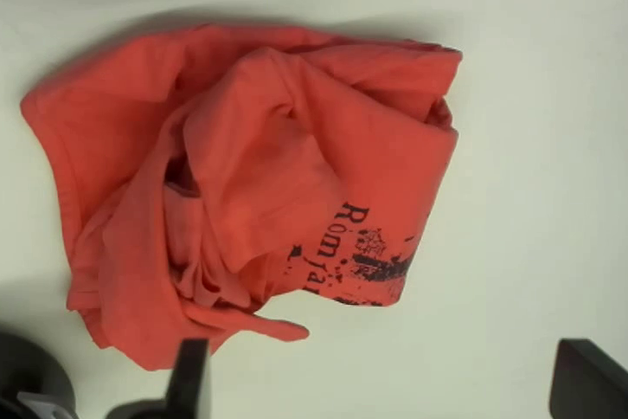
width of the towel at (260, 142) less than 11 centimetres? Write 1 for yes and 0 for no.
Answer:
0
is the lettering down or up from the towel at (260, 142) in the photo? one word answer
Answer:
down
